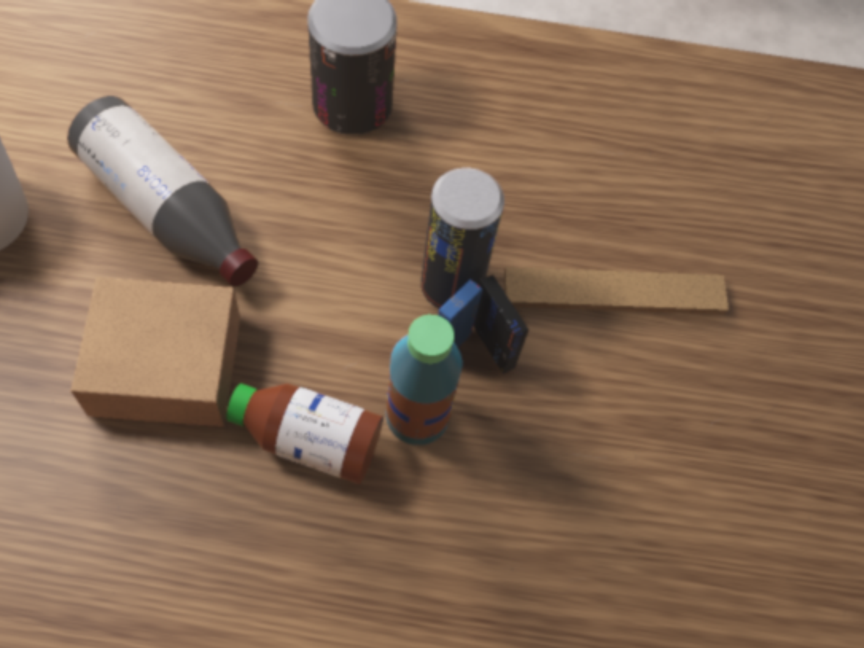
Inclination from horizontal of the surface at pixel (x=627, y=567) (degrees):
0°
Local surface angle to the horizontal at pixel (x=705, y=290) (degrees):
0°
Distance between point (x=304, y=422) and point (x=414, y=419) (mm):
81 mm
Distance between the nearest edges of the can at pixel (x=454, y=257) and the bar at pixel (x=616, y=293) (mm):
19 mm
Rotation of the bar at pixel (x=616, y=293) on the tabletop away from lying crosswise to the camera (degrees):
0°
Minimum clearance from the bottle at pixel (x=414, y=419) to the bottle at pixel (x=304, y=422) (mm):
6 mm
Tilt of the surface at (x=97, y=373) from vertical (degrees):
90°
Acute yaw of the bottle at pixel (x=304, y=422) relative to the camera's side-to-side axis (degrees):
19°
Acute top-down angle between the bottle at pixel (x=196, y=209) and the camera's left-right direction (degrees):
46°
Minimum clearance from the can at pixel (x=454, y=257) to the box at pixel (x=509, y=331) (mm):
10 mm
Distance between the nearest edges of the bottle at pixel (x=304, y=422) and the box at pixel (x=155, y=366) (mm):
7 mm
